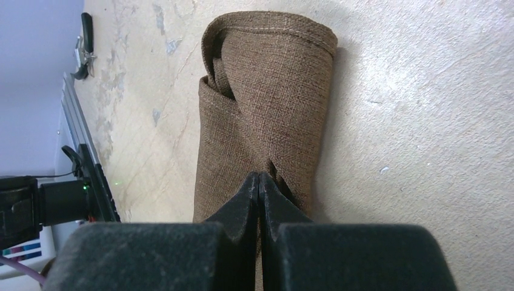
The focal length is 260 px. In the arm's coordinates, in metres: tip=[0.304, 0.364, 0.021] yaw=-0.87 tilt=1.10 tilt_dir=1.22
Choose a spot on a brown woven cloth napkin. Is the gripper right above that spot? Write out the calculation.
Brown woven cloth napkin: pixel (268, 50)
Going straight down, the gripper lands at: (273, 175)
Gap right in the picture ~ 0.017 m
Gap up in the picture ~ 0.065 m
Picture right, in the arm's axes = (cos(yaw), sin(yaw)) = (cos(-0.87), sin(-0.87)) = (0.645, -0.764)
Picture up, in the arm's axes = (-sin(yaw), cos(yaw)) = (0.764, 0.645)
Move = gap right * picture right + gap up * picture up = 0.017 * (0.645, -0.764) + 0.065 * (0.764, 0.645) = (0.061, 0.029) m
Goal = tip + move = (0.304, 0.364) + (0.061, 0.029) = (0.365, 0.393) m
Length of the move = sqrt(0.061**2 + 0.029**2) = 0.068 m
Lined up (within 0.02 m)? 0.068 >= 0.02, so no
